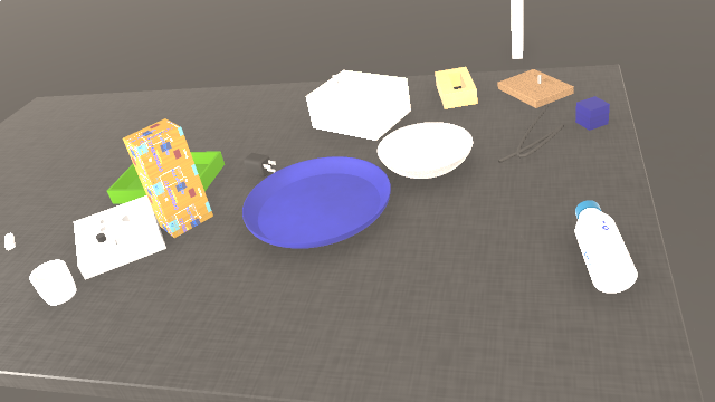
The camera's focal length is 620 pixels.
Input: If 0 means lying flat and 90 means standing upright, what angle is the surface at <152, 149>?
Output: 89°
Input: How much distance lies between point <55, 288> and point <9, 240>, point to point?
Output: 0.224 meters
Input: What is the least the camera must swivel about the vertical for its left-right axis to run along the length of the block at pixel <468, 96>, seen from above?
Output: 88°
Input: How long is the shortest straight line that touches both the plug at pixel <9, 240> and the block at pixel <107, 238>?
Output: 0.103 meters
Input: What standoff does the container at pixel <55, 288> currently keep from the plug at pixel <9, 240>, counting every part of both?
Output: 0.159 meters
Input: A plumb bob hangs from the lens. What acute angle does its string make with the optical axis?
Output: 56°
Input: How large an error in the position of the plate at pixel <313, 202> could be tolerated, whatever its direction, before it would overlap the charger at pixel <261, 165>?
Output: 0.030 meters
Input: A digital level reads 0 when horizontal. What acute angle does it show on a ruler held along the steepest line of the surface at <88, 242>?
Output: 0°
